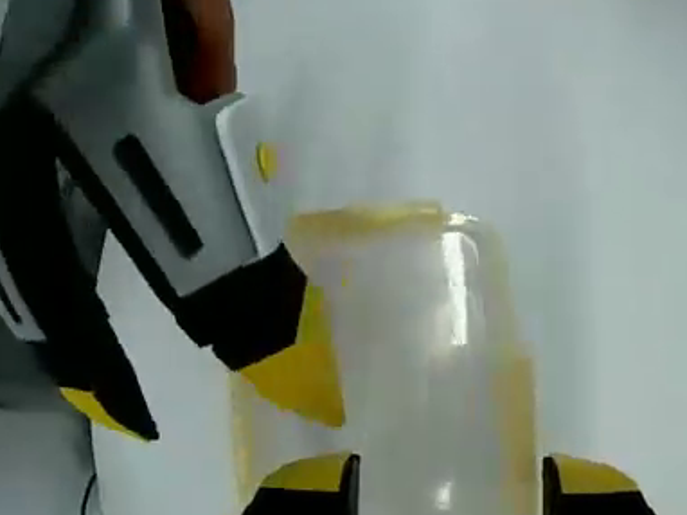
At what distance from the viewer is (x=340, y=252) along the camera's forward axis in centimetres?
23.2

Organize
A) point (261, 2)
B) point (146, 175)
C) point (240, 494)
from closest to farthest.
point (146, 175) < point (240, 494) < point (261, 2)

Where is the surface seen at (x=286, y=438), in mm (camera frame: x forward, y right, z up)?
(210, -39, -106)

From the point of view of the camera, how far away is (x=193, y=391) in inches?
9.52

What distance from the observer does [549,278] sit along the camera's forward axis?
0.185 meters

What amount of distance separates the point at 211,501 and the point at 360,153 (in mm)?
259

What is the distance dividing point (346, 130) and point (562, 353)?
0.201 m

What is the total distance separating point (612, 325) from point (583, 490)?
0.137m

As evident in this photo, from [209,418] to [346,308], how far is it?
0.405 ft

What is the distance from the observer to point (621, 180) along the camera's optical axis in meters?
0.185

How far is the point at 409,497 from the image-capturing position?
0.579 feet

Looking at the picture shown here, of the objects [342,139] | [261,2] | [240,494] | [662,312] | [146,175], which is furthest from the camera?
[261,2]

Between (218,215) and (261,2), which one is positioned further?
(261,2)

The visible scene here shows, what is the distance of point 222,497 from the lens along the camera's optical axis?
214 mm

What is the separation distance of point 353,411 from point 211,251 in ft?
0.513

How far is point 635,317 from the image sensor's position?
0.528 feet

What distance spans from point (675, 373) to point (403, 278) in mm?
169

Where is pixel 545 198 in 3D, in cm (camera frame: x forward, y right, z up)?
(19.9, 11.6, 3.7)

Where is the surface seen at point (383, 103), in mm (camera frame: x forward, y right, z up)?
(258, 24, 111)

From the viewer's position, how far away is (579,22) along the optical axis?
0.233m

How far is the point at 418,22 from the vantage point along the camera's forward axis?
27.9 centimetres

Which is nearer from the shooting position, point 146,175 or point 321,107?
point 146,175

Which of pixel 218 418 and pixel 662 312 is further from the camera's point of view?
pixel 218 418
